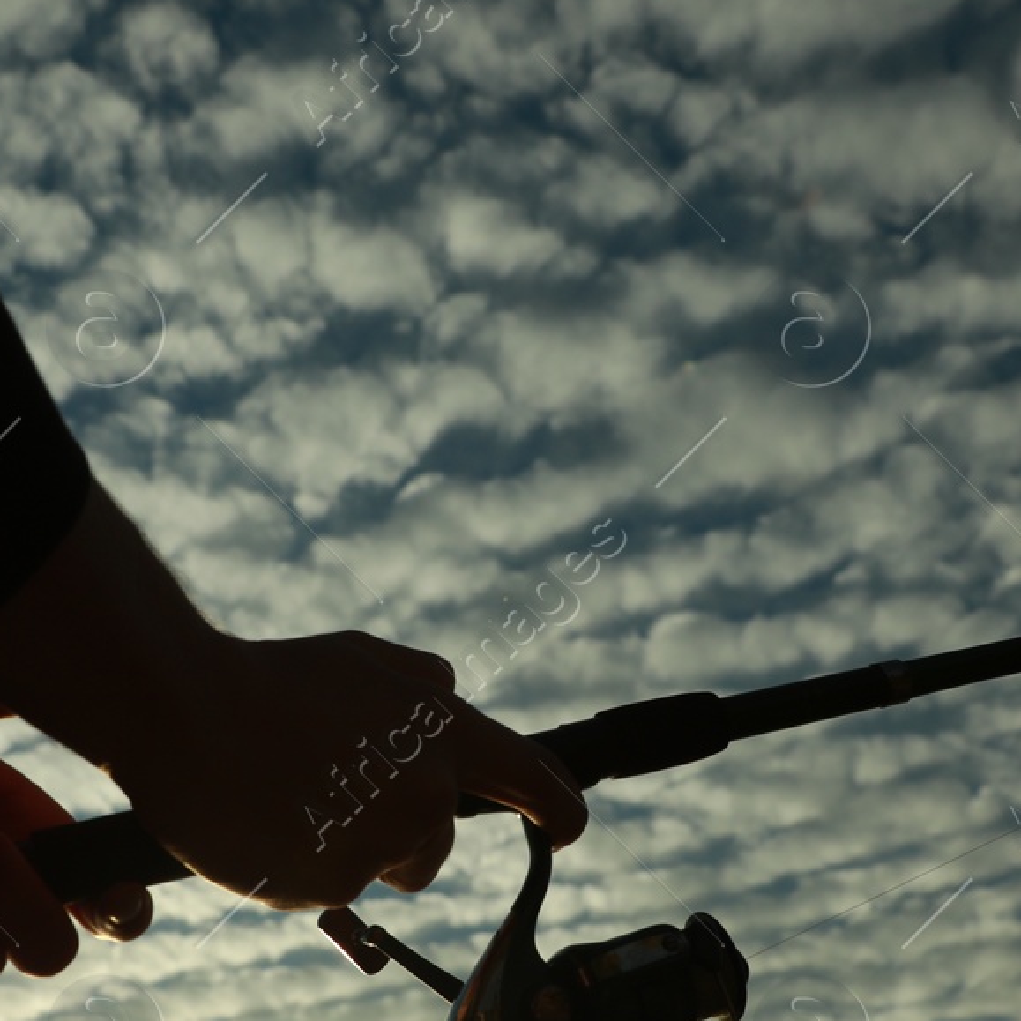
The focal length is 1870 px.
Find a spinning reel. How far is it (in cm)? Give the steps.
Position in the image: (570, 988)
Edge pixels: (344, 954), (739, 1006)
Apparent size = √((739 - 344)² + (1006 - 954)²) = 398 px
Physical size ≈ 12.0 cm
Distance from the camera = focal length × physical size / apparent size = 1870 × 12.0 / 398 = 56.4 cm
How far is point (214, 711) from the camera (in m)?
0.353
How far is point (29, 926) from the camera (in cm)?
55.7
